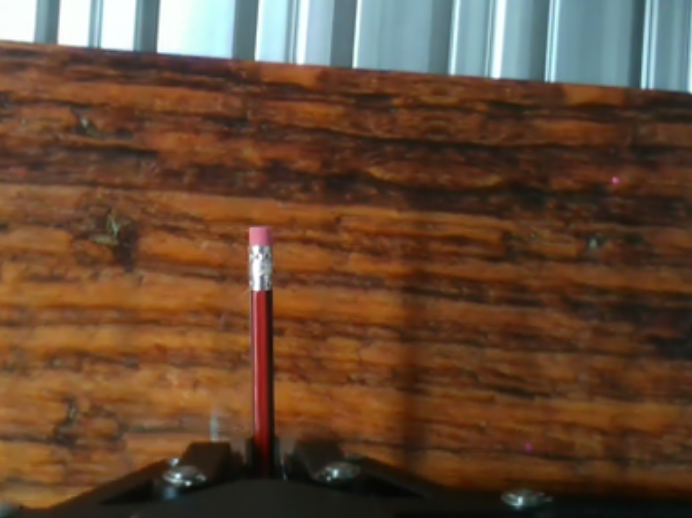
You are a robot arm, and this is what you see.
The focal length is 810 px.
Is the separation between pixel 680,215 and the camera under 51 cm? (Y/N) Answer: Y
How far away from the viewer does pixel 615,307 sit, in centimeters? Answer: 33.7
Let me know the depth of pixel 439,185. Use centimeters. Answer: 33.0
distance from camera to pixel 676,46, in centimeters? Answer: 34.1
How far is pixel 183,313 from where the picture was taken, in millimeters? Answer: 322
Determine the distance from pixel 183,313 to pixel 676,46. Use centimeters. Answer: 22.6
